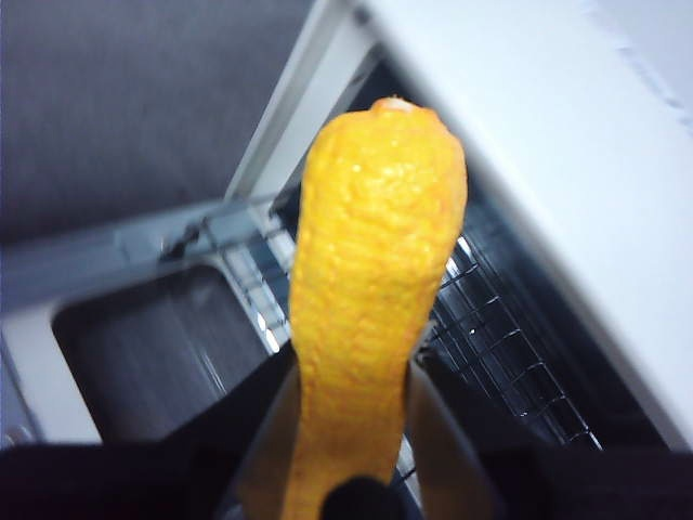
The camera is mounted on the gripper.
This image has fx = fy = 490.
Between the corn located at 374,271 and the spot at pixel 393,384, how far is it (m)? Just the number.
0.031
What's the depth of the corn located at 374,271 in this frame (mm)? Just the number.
101
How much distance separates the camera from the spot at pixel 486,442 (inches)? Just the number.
3.2
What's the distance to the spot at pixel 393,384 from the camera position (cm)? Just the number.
11.5
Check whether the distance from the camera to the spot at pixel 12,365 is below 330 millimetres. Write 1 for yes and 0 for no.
1
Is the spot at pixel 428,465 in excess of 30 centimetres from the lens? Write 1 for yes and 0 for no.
0
